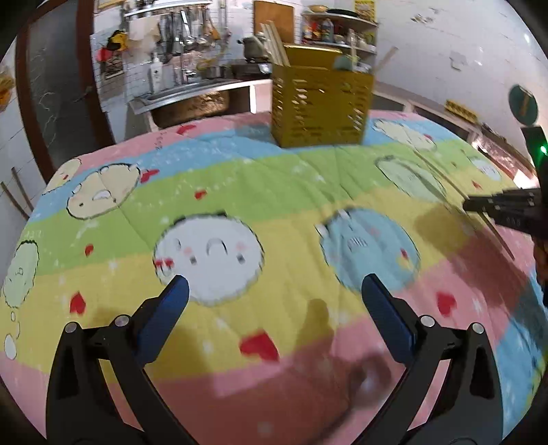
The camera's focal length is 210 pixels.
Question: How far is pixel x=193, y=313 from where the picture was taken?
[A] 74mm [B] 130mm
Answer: [B] 130mm

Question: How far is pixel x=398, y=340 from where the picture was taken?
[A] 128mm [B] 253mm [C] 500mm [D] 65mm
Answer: [D] 65mm

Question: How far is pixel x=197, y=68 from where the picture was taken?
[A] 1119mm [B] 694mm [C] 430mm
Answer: [A] 1119mm

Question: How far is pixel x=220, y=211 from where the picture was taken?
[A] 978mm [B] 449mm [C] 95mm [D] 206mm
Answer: [D] 206mm

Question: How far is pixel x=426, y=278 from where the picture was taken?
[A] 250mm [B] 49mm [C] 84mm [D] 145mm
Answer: [D] 145mm

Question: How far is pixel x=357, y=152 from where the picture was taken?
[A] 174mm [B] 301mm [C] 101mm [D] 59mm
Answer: [B] 301mm

